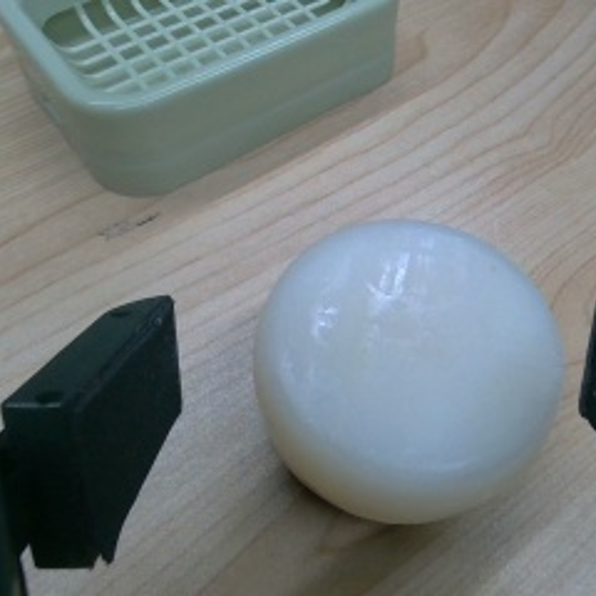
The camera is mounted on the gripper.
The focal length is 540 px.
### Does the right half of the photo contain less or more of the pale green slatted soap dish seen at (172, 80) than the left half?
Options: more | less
less

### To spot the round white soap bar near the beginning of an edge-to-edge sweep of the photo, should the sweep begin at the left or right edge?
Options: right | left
right

